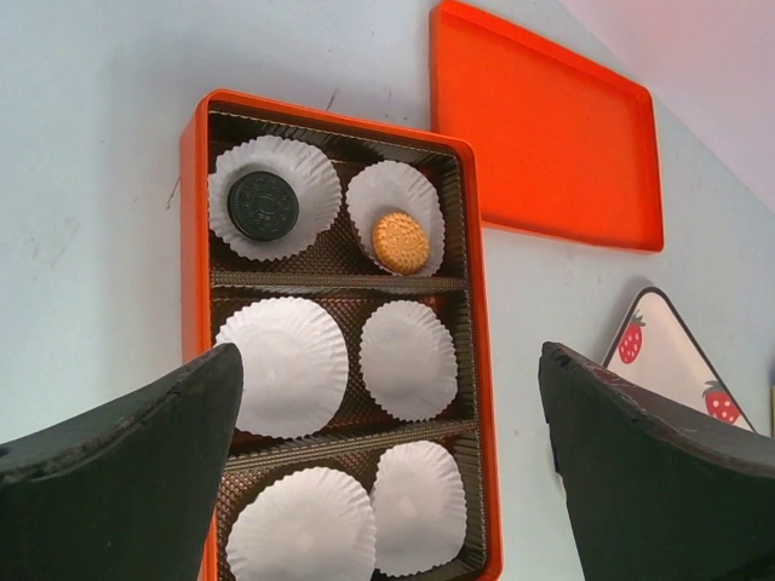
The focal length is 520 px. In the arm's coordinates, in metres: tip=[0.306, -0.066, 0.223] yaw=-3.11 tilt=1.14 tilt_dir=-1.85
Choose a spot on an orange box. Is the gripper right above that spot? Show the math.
Orange box: at (227, 102)
Where the gripper would land: (209, 368)
Offset right in the picture ≈ -0.010 m (measured in the arm's xy plane; from this camera angle, the point appears right of the landing spot)
Offset up in the picture ≈ 0.151 m
Picture right, in the arm's axes = (cos(yaw), sin(yaw)) = (cos(-3.11), sin(-3.11)) = (-1.000, -0.032)
Picture up, in the arm's axes = (-sin(yaw), cos(yaw)) = (0.032, -1.000)
Move = offset right × picture right + offset up × picture up = -0.010 × (-1.000, -0.032) + 0.151 × (0.032, -1.000) = (0.015, -0.151) m
Target = tip + move = (0.306, -0.066) + (0.015, -0.151) = (0.321, -0.217) m
Distance to move = √(0.015² + (-0.151)²) = 0.152 m
Lined up (within 0.02 m)? 0.152 ≥ 0.02, so no
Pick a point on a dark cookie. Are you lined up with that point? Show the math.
Dark cookie: at (262, 196)
Where the gripper would land: (209, 368)
Offset right in the picture ≈ 0.024 m
Offset up in the picture ≈ 0.111 m
Picture right, in the arm's axes = (cos(yaw), sin(yaw)) = (cos(-3.11), sin(-3.11)) = (-1.000, -0.032)
Picture up, in the arm's axes = (-sin(yaw), cos(yaw)) = (0.032, -1.000)
Move = offset right × picture right + offset up × picture up = 0.024 × (-1.000, -0.032) + 0.111 × (0.032, -1.000) = (-0.020, -0.112) m
Target = tip + move = (0.306, -0.066) + (-0.020, -0.112) = (0.286, -0.178) m
Distance to move = √((-0.020)² + (-0.112)²) = 0.114 m
Lined up (within 0.02 m)? 0.114 ≥ 0.02, so no
